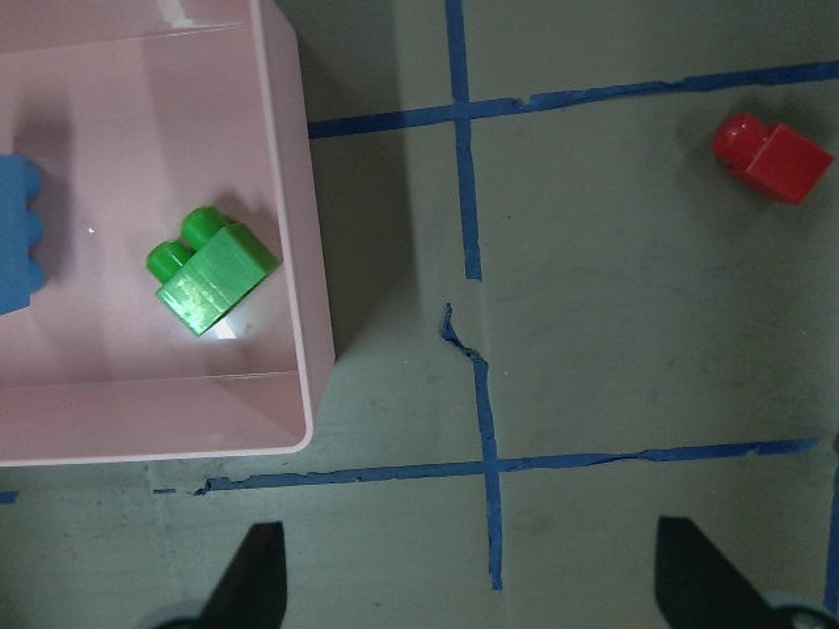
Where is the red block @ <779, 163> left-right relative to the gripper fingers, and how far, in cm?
right by 18.7 cm
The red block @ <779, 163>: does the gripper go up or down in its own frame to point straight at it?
up
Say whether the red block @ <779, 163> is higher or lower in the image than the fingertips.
higher
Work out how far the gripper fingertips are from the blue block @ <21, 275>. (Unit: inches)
~13.7 in
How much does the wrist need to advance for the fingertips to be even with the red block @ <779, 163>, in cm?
~19.5 cm
